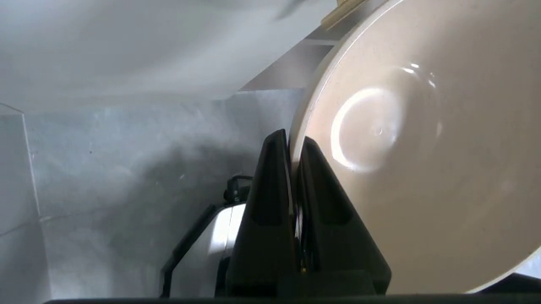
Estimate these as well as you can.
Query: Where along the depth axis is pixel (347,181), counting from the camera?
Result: It's 170 millimetres away.
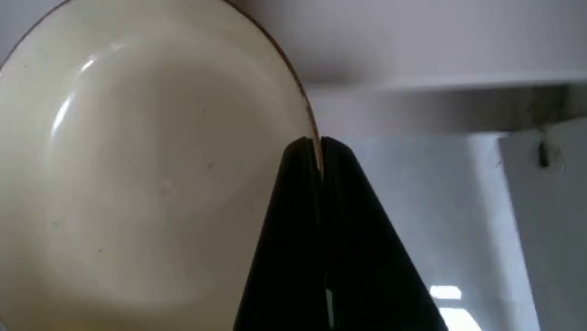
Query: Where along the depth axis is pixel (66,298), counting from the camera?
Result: It's 156 millimetres away.
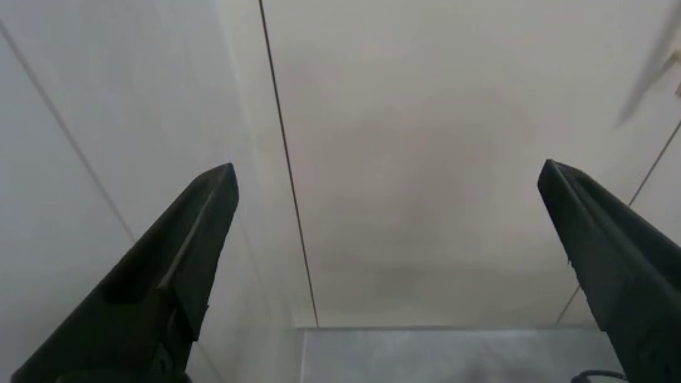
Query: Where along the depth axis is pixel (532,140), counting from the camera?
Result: It's 430 millimetres away.
